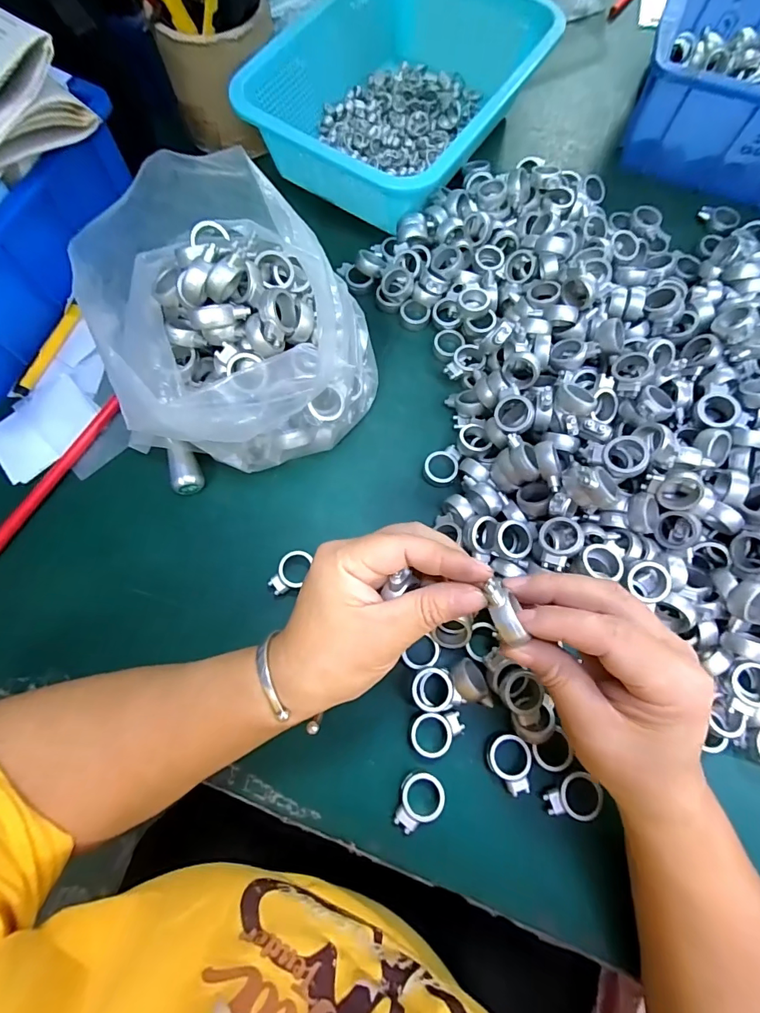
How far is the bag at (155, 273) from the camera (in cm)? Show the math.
Edge pixels: (161, 151), (275, 466)
Physical size: about 22.7 cm
Apparent size = sqrt((275 - 161)^2 + (466 - 151)^2) = 335 px
Focal length: about 440 px
Distance = focal length * physical size / apparent size = 440 * 22.7 / 335 = 29.8 cm
